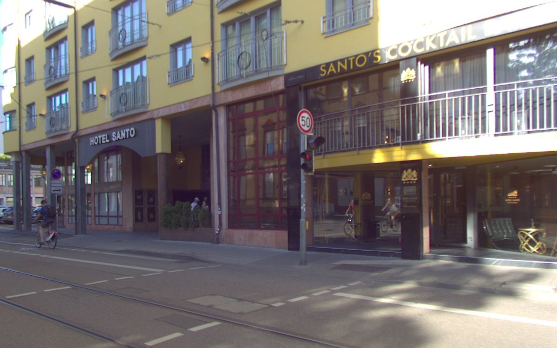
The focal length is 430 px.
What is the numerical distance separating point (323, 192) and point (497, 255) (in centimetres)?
493

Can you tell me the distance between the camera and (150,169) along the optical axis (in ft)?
79.6

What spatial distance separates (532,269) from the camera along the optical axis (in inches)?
352

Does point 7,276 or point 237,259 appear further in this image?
point 237,259

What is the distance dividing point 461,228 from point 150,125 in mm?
13133

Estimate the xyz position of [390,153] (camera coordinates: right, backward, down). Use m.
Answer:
(2.71, -10.73, -0.47)

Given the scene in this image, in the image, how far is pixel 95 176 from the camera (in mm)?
25815

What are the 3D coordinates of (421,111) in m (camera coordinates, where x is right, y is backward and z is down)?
(3.46, -10.85, -1.47)

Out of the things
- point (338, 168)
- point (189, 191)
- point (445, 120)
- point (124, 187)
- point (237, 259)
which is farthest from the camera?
point (189, 191)

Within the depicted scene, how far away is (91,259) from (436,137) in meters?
10.0

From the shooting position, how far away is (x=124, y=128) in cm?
1882

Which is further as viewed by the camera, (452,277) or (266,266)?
(266,266)

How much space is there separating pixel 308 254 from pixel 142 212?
1416 cm

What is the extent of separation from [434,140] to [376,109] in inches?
66.2

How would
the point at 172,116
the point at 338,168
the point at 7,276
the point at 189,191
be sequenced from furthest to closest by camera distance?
the point at 189,191
the point at 172,116
the point at 338,168
the point at 7,276

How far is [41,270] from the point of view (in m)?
9.81

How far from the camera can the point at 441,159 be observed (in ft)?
36.3

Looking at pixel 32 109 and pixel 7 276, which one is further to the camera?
pixel 32 109

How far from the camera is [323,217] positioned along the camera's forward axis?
1305cm

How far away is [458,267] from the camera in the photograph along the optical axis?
30.8ft

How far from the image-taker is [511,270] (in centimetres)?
897

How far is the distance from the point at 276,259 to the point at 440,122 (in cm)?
537

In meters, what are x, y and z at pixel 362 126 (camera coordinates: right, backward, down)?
(2.24, -11.94, -1.24)
